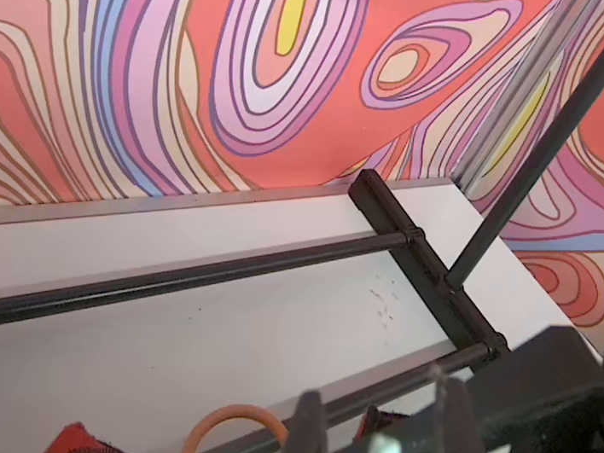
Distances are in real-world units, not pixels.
- est. distance the spot at pixel (490, 89) to the spot at pixel (26, 39): 67.2 centimetres
- distance the spot at pixel (238, 161) to the spot at pixel (79, 335): 27.9 centimetres
- the spot at pixel (26, 39) distance from lens: 49.4 centimetres
- depth reading for the spot at pixel (490, 89): 88.4 centimetres
